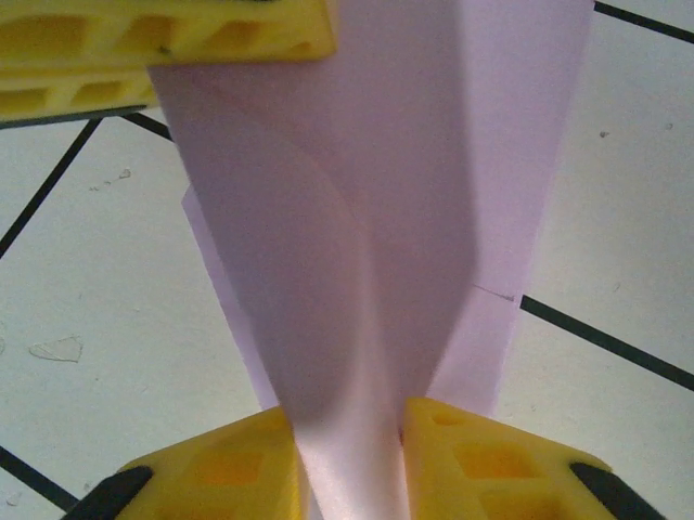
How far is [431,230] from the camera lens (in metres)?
0.117

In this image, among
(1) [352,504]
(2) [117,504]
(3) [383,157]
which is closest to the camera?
(2) [117,504]

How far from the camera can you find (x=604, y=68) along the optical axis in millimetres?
130

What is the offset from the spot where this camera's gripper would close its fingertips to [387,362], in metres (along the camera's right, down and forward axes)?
(0.008, -0.009, 0.017)

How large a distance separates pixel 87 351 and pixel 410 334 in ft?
0.292

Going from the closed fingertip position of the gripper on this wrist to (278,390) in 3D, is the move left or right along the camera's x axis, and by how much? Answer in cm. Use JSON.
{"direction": "left", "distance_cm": 2.0}

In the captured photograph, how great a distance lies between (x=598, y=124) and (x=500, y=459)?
105 mm

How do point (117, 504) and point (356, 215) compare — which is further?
point (356, 215)

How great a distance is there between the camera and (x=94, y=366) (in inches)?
4.60

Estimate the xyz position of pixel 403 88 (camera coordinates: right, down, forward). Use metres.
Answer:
(0.017, -0.053, 0.127)

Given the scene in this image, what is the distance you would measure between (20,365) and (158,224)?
54 mm

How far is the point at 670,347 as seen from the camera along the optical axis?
109mm

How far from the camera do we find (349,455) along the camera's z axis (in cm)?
10.4

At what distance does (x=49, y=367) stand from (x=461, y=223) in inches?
4.75

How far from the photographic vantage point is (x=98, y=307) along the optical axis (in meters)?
0.121

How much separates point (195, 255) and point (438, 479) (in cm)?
9.1

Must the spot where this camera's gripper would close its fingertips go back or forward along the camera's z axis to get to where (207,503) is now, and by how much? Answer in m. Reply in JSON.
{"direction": "back", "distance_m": 0.035}

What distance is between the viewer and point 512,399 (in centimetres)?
10.8

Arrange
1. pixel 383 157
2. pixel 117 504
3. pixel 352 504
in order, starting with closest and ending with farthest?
pixel 117 504 < pixel 352 504 < pixel 383 157

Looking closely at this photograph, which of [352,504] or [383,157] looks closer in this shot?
[352,504]

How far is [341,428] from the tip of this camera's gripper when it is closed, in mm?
13

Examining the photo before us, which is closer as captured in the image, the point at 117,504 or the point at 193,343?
the point at 117,504

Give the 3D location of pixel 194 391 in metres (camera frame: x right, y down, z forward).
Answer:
(-0.040, 0.034, 0.113)

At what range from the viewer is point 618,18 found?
13.5 cm

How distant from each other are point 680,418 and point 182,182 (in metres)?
0.148

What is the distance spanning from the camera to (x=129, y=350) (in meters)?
0.117

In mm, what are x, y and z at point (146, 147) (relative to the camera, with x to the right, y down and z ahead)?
(-63, -37, 133)
